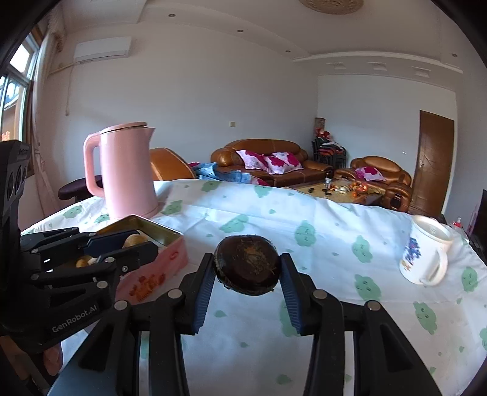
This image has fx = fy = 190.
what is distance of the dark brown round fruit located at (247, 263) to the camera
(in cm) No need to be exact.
~10 centimeters.
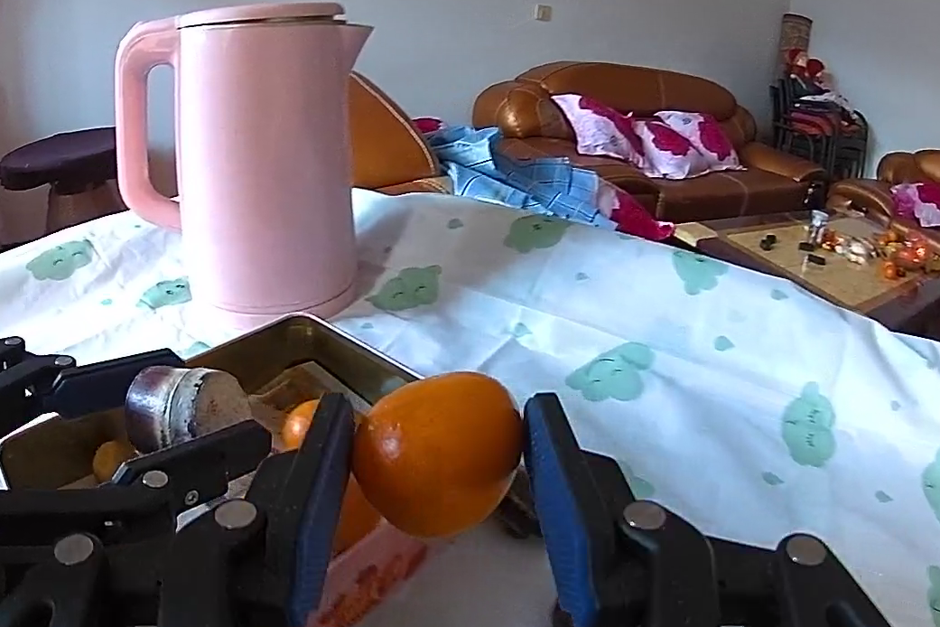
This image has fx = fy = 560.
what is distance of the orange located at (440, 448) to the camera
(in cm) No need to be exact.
~11 centimeters.
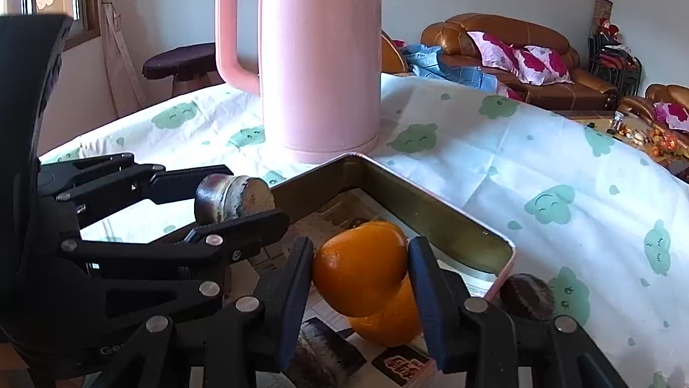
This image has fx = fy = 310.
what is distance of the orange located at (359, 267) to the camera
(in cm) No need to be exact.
~11 centimeters.
